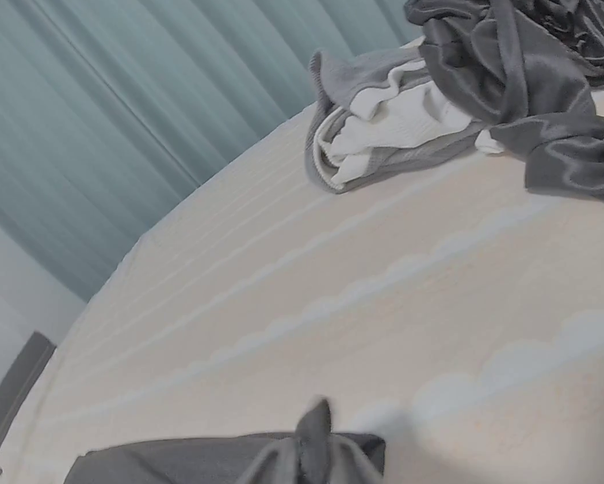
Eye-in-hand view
Distance of the surface at (316, 337) from the lens?

Approximately 158 millimeters.

Distance of the surface at (84, 186) from the lens?

Approximately 1506 millimeters.

Distance of the surface at (458, 335) from the lens?

Approximately 108 millimeters.

Distance of the surface at (545, 345) from the lens?

Approximately 83 millimeters.

Distance of the surface at (444, 97) from the lens?

Approximately 190 millimeters.

Distance of the surface at (477, 228) from the lens?

Approximately 144 millimeters.

In three-dimensional space, how far apart are the surface at (545, 345) and the surface at (477, 228)?

Approximately 75 millimeters.

Tell me the distance from the viewpoint to the surface at (314, 35).

Approximately 1157 millimeters.

